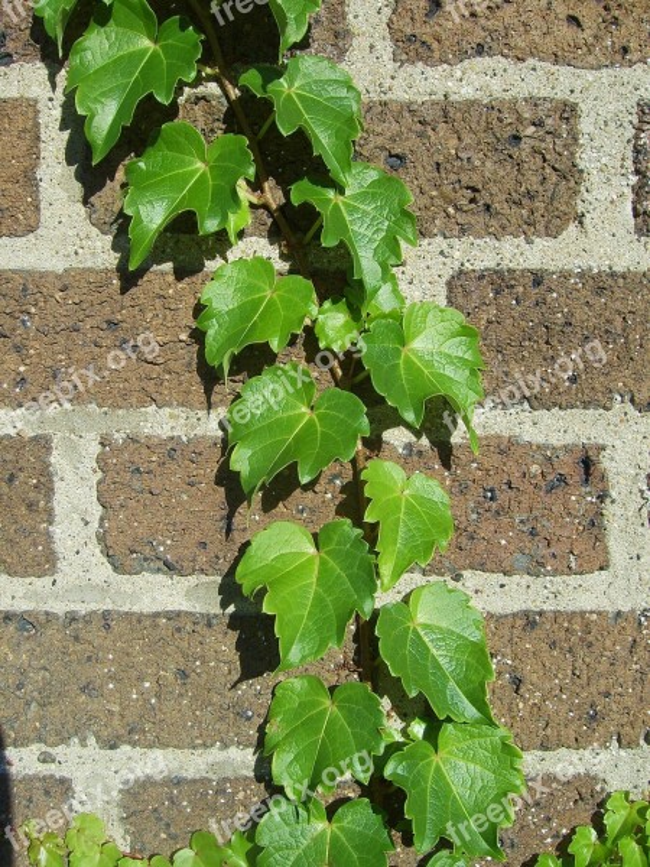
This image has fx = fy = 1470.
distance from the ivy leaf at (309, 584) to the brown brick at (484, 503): 0.08m.
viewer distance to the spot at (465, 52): 0.55m.
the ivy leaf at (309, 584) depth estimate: 0.55m.
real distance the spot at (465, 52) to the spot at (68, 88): 0.15m.
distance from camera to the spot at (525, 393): 0.57m.
